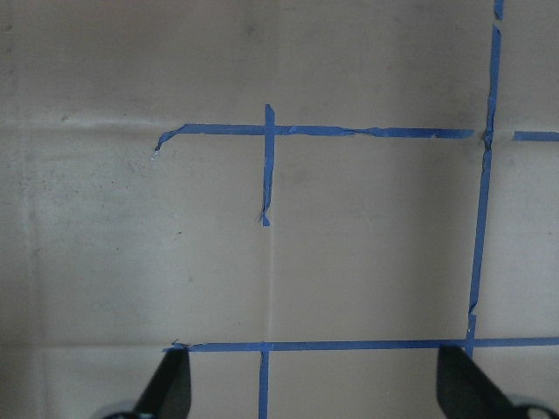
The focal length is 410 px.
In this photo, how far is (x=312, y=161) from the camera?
16.98 inches

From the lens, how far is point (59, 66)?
400 millimetres

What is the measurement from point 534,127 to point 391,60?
0.175 m

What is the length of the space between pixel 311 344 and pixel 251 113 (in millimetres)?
265

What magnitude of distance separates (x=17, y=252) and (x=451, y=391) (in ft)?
1.454

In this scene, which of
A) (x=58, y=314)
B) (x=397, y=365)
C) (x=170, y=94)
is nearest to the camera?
(x=170, y=94)

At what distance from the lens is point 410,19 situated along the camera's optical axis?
415 millimetres

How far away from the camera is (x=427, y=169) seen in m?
0.441

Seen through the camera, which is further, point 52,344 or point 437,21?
point 52,344

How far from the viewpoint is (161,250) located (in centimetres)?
43.5

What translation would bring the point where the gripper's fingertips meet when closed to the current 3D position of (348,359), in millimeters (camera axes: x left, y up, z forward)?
(-65, -115, 309)

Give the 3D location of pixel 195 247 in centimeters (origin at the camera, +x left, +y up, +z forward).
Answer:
(9.3, -4.1, 43.7)

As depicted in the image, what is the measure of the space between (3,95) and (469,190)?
1.623 feet

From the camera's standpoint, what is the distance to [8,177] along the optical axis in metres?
0.413

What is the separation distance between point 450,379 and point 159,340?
38.1 cm

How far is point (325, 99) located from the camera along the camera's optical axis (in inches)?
16.62

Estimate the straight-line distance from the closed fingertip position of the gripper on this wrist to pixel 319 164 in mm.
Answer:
293

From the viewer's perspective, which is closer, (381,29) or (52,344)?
(381,29)

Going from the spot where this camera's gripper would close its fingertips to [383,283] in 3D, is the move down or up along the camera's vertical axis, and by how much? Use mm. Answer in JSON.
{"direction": "down", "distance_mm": 25}

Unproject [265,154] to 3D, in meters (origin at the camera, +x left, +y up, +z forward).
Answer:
(0.017, 0.058, 0.427)

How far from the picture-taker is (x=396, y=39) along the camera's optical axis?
16.43 inches

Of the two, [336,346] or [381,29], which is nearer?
[381,29]

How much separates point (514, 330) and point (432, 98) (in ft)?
0.950

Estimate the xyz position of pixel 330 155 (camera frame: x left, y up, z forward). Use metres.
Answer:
(-0.052, 0.057, 0.432)

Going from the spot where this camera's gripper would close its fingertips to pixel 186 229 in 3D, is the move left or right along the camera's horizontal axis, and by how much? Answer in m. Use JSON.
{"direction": "left", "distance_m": 0.113}

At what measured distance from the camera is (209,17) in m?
0.402

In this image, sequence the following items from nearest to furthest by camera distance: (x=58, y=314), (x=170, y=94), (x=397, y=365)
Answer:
(x=170, y=94), (x=58, y=314), (x=397, y=365)
